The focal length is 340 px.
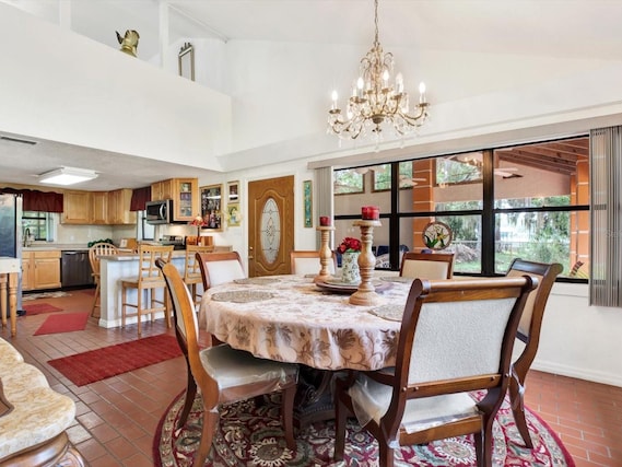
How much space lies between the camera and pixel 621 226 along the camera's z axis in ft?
8.55

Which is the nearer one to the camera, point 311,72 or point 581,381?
point 581,381

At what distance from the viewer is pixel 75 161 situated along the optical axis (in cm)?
439

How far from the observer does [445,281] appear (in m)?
1.11

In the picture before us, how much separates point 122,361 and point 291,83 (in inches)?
148

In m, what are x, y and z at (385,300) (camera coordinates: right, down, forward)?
(0.38, 0.35, 1.81)

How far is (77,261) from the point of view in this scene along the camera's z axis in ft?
22.4

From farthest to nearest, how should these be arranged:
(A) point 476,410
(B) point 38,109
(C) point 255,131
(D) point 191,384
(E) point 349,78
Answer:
(C) point 255,131 → (E) point 349,78 → (B) point 38,109 → (D) point 191,384 → (A) point 476,410

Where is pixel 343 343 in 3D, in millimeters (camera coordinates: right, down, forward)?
(128, 439, 1370)

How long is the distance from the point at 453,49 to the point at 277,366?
3241mm

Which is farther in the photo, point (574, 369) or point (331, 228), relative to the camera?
point (574, 369)

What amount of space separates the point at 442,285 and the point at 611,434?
1.84 meters

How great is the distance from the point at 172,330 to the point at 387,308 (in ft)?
10.2

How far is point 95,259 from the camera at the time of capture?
4531 millimetres

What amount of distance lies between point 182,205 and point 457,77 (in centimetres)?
438

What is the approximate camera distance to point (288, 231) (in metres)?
4.61

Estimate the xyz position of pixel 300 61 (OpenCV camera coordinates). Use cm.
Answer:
(-15, -221, 443)

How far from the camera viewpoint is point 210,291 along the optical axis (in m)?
2.07

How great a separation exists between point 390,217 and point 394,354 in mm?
2693

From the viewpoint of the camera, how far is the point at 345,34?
3.73 m

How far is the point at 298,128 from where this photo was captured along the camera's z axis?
449 cm

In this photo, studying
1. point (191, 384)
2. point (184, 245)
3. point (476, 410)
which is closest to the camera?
point (476, 410)

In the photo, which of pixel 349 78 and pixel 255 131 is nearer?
pixel 349 78
